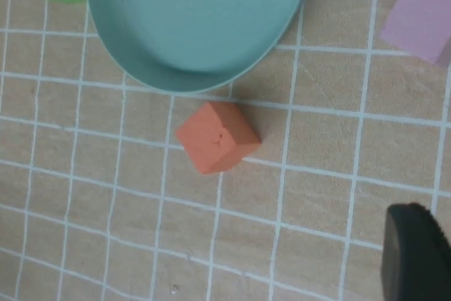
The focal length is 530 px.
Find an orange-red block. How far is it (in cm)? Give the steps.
Location: (215, 134)
Opposite edges: (189, 156), (244, 117)
Span in pixels = sqrt((244 - 189)^2 + (156 - 117)^2) = 67 px
Actual span: about 4.6 cm
Distance = focal length * actual span / span in pixels = 530 * 4.6 / 67 = 36.4 cm
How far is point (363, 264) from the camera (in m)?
0.336
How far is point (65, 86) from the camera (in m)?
0.462
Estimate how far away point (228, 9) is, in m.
0.384
